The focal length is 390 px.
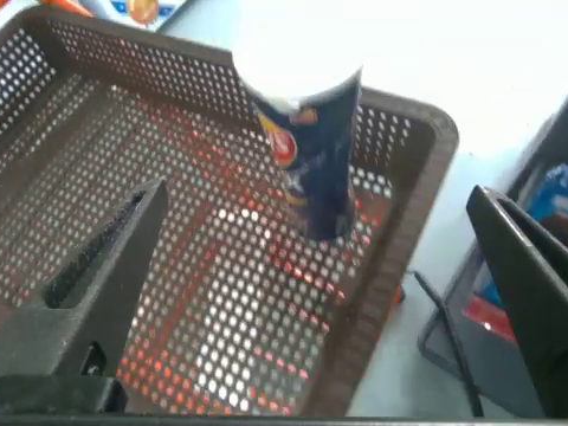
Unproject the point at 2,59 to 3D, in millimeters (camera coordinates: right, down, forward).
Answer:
(-310, -169, 434)

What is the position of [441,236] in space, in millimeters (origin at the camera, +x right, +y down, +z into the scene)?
(414, 61, 1019)

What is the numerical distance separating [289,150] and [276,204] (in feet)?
0.551

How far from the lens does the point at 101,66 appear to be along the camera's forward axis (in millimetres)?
456

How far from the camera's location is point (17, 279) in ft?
1.259

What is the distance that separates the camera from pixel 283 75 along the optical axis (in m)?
0.184

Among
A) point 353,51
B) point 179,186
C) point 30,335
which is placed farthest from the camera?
point 179,186

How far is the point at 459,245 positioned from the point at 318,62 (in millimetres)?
937

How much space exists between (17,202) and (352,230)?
358 millimetres

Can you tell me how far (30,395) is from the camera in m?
0.063

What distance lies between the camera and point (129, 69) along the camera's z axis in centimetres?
43.5

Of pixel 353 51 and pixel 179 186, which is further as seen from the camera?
pixel 179 186

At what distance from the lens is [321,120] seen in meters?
0.192

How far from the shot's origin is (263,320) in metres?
0.339

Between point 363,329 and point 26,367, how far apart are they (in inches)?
8.85

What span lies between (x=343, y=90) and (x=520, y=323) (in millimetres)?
126

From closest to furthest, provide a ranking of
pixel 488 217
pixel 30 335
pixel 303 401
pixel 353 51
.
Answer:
pixel 30 335, pixel 488 217, pixel 353 51, pixel 303 401

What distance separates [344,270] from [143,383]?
0.196 m

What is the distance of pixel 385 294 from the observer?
269 mm

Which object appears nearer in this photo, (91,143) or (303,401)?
(303,401)

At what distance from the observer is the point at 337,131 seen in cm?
20.6

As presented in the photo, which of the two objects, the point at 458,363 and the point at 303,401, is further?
the point at 458,363

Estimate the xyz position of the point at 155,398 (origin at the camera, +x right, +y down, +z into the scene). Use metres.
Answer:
(-0.107, 0.154, 0.323)
